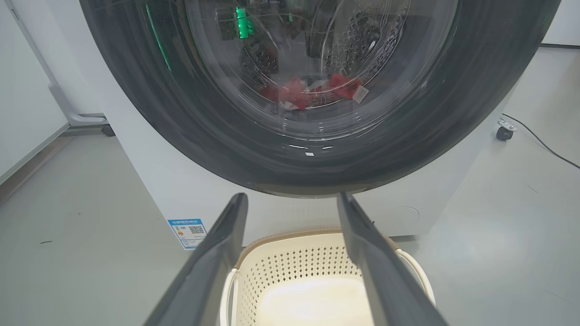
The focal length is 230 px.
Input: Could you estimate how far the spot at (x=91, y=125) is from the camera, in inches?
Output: Looks like 35.3in.
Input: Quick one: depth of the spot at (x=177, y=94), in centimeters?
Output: It's roughly 25.8cm from the lens.
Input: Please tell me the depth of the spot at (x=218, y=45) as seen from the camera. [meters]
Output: The camera is 0.277m from the spot at (x=218, y=45).
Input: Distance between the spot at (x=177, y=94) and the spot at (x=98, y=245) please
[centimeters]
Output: Approximately 49.8cm.
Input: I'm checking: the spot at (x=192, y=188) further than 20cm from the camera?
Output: Yep
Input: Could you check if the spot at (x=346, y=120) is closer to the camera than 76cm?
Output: Yep
